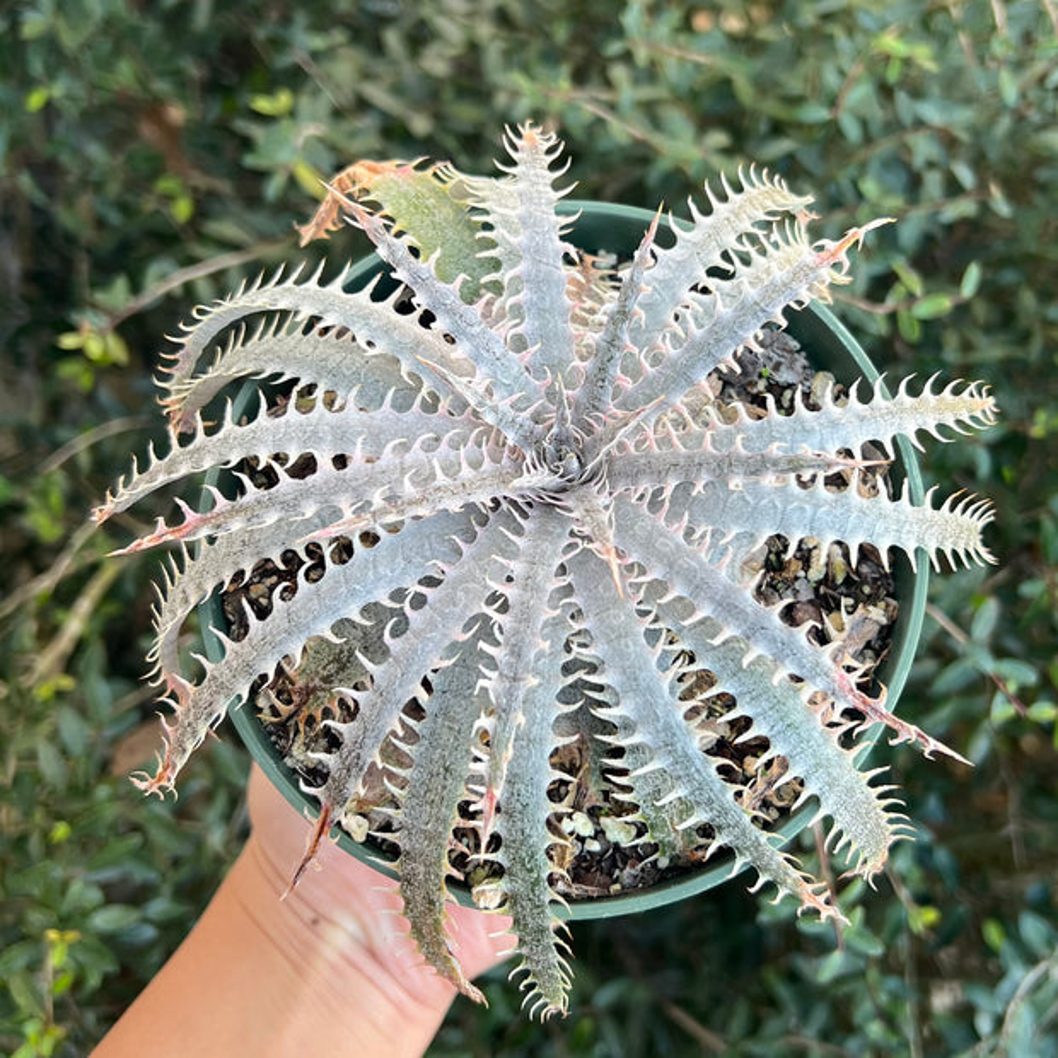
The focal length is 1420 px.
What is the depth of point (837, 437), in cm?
27.0
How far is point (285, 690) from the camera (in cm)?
30.1
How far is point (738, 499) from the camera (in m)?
0.273
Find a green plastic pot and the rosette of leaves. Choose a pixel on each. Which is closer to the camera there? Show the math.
Green plastic pot: at (908, 581), depth: about 30.3 cm
Rosette of leaves: at (541, 529), depth: about 26.3 cm
Comparison: 26.3 < 30.3
Closer: rosette of leaves
